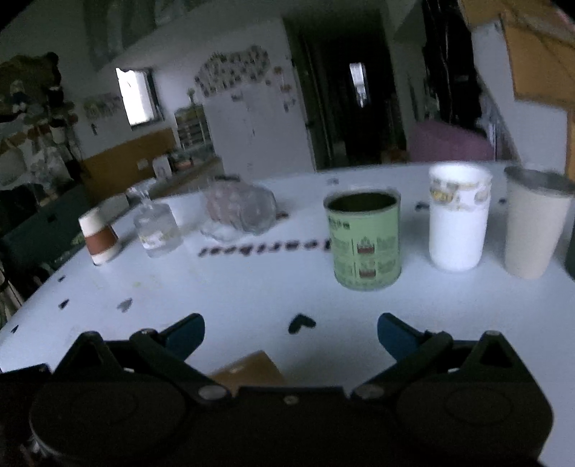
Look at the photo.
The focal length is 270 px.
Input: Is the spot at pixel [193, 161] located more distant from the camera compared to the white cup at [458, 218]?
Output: Yes
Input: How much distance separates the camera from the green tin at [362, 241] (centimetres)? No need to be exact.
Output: 22 cm
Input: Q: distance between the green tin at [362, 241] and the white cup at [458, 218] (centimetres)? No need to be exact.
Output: 9 cm
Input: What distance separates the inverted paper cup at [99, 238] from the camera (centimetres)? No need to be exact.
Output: 42 cm
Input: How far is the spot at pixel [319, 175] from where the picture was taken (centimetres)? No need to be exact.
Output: 59 cm
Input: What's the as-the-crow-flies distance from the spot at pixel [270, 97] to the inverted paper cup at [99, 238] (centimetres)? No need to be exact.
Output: 251 cm
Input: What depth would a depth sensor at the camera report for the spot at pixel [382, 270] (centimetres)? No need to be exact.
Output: 23 cm
